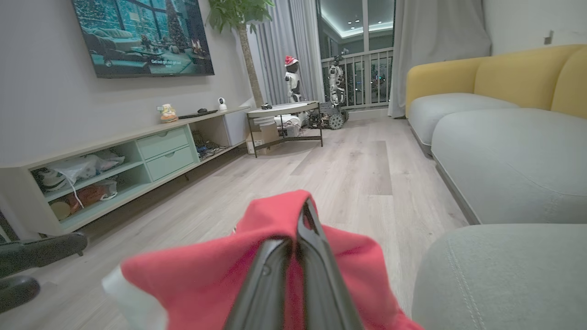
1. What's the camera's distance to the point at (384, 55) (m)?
about 3.5 m
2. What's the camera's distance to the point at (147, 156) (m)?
about 1.5 m
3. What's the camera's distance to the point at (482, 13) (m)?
about 2.7 m
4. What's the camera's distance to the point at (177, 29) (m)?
about 2.0 m
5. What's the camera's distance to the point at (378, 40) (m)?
about 3.5 m
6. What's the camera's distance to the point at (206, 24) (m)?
about 2.5 m
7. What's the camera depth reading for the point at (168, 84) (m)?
about 2.1 m
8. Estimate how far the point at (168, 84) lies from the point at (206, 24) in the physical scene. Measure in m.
about 0.9 m
